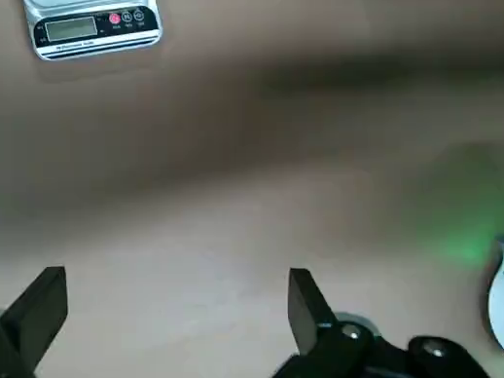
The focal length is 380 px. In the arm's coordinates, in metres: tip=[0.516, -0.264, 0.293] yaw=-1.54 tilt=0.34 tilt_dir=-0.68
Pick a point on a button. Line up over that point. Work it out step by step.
Button: at (114, 19)
Where the gripper would land: (141, 226)
Gap right in the image ≈ -0.037 m
Gap up in the image ≈ 0.238 m
Image right, in the arm's axes = (cos(yaw), sin(yaw)) = (cos(-1.54), sin(-1.54)) = (0.031, -1.000)
Image up, in the arm's axes = (-sin(yaw), cos(yaw)) = (1.000, 0.031)
Move = gap right × image right + gap up × image up = -0.037 × (0.031, -1.000) + 0.238 × (1.000, 0.031) = (0.237, 0.044) m
New position = tip + move = (0.516, -0.264) + (0.237, 0.044) = (0.753, -0.220) m
Distance to move = √(0.237² + 0.044²) = 0.241 m
Already lined up (within 0.02 m)? 0.241 ≥ 0.02, so no
